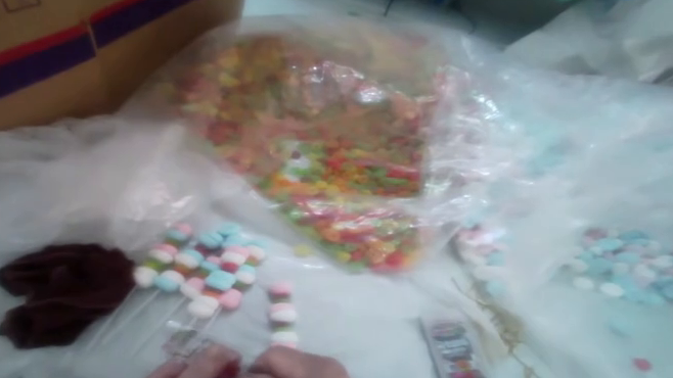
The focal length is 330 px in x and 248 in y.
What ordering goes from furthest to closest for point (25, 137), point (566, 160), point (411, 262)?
point (566, 160) → point (411, 262) → point (25, 137)

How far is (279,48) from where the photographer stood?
520mm

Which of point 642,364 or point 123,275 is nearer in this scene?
point 123,275

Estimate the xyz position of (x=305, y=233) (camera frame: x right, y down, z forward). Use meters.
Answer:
(-0.039, 0.075, 0.404)

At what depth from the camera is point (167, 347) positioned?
0.221 metres

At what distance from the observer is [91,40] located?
325 millimetres

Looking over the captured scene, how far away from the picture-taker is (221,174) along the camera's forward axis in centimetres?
40.1

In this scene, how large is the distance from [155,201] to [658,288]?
0.729 meters

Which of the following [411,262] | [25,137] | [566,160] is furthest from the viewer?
[566,160]

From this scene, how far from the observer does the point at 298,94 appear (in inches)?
21.03

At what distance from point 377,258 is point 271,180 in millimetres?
194

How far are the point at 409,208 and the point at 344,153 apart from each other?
0.515 ft

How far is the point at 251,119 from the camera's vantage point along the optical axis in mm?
506

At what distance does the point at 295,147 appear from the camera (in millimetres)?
520

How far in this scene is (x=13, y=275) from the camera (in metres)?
0.246

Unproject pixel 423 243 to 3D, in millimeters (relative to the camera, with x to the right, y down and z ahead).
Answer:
(107, 92, 424)

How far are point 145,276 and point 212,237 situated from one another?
9.0cm

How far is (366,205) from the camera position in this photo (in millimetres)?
460

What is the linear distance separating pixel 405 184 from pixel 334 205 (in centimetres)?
13.6

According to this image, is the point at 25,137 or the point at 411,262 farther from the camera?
the point at 411,262

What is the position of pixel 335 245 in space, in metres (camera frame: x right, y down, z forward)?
(-0.002, 0.094, 0.399)

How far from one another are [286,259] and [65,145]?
0.980 feet
